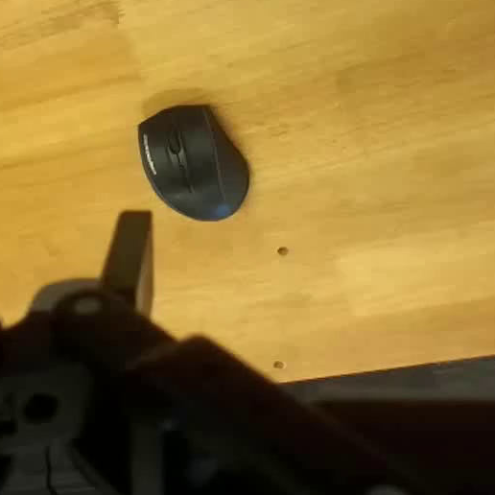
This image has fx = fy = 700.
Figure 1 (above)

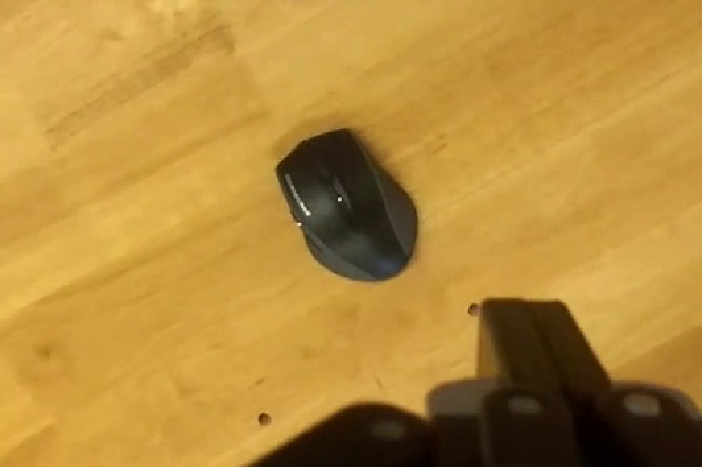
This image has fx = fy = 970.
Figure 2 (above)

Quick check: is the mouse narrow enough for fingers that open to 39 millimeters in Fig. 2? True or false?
False
